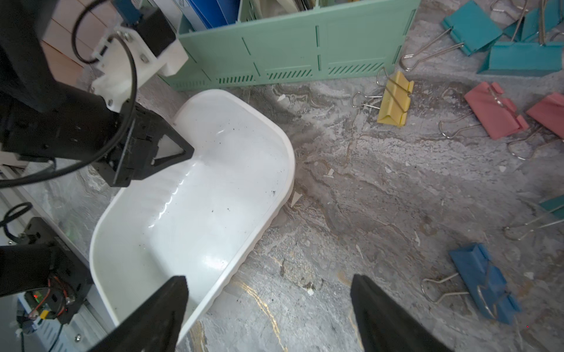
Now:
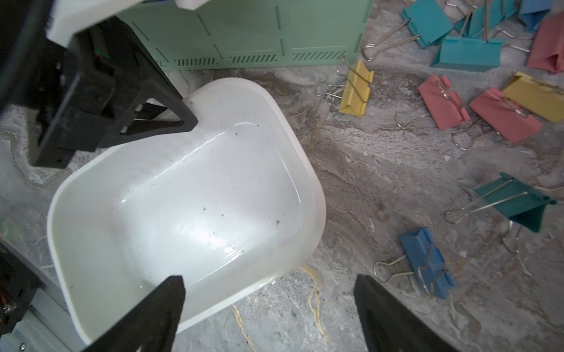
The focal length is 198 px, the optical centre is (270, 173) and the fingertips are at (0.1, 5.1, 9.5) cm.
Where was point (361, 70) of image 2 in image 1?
[401, 81]
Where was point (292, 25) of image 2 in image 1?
[330, 42]
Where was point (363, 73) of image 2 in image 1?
[402, 83]
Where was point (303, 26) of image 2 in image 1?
[341, 41]
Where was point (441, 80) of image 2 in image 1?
[492, 87]
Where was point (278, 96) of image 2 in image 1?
[313, 108]
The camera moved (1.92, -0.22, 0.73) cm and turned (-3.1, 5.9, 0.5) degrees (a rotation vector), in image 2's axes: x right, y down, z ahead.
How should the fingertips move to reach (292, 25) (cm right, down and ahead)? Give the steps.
Same point in image 1: (330, 42)
Lens distortion: small
Without the rotation = (330, 42) rotated by (3.1, -5.9, -0.5) degrees = (309, 29)
Disparity in x = 309 - 292 = 17 px
Pixels from centre = 309 - 270 = 39 px
Depth = (focal length * move right - pixels from centre * move ahead) / disparity = (198 * 1.92 - 39 * 0.73) / 17 = (380.16 - 28.47) / 17 = 351.69 / 17 = 20.7 cm
Right of the camera ≈ 2.3 cm
Down from the camera ≈ -14.5 cm
From the fingertips = (right, down, depth) - fingertips = (2.3, -14.5, 20.7) - (0.1, 5.1, 9.5) = (2.2, -19.6, 11.2) cm
If I closed now, would that point be between the fingertips? no
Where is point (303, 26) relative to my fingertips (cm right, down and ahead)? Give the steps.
Same point in image 1: (341, 41)
Lens distortion: small
Without the rotation = (341, 41) rotated by (3.1, -5.9, -0.5) degrees = (320, 29)
Disparity in x = 320 - 303 = 17 px
Pixels from centre = 320 - 270 = 50 px
Depth = (focal length * move right - pixels from centre * move ahead) / disparity = (198 * 1.92 - 50 * 0.73) / 17 = (380.16 - 36.5) / 17 = 343.66 / 17 = 20.2 cm
Right of the camera ≈ 3.4 cm
Down from the camera ≈ -14.1 cm
From the fingertips = (right, down, depth) - fingertips = (3.4, -14.1, 20.2) - (0.1, 5.1, 9.5) = (3.3, -19.2, 10.7) cm
If I closed now, would that point be between the fingertips? no
